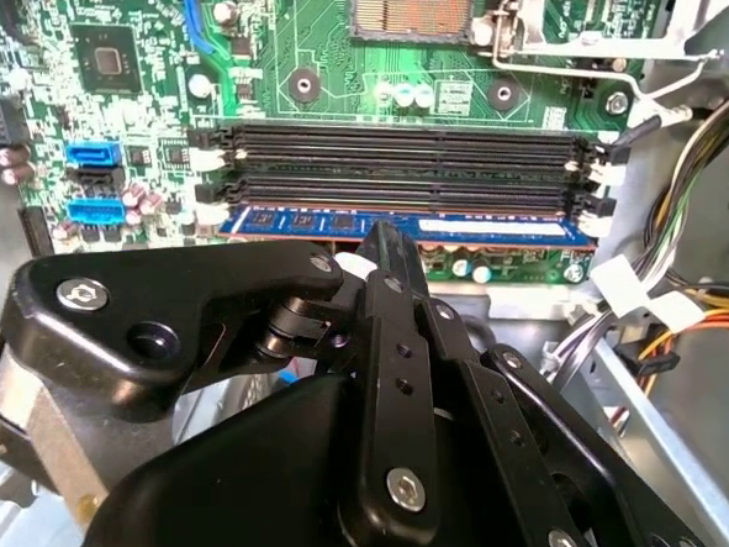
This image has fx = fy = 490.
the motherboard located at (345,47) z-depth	17.5 centimeters
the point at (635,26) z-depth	17.1 centimeters
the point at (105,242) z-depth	21.1 centimeters
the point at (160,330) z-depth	7.0 centimeters
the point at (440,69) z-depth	17.8 centimeters
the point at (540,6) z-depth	16.1 centimeters
